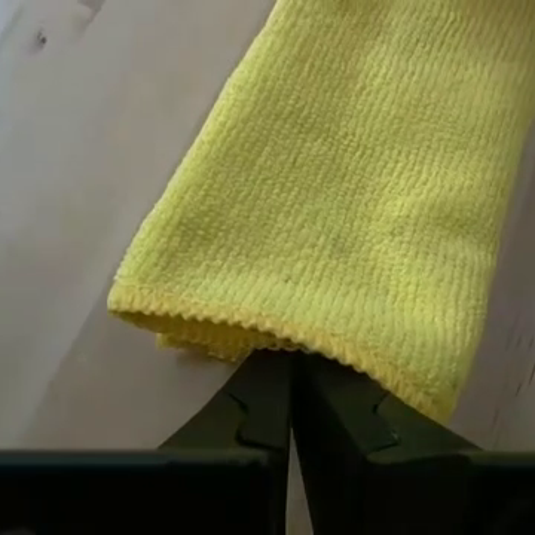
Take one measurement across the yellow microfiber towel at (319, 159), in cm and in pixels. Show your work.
Physical span ≈ 7.1 cm
Edge pixels: (204, 127), (505, 211)
Span in pixels = √((505 − 204)² + (211 − 127)²) = 313 px
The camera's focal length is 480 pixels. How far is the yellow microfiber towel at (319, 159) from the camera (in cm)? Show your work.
Distance = focal length × physical span / span in pixels = 480 × 7.1 / 313 = 10.9 cm
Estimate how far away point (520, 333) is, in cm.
11.7
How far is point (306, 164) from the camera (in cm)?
10.8
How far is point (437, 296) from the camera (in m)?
0.099
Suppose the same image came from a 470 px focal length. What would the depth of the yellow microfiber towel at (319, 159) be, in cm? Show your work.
Distance = focal length × physical span / span in pixels = 470 × 7.1 / 313 = 10.7 cm
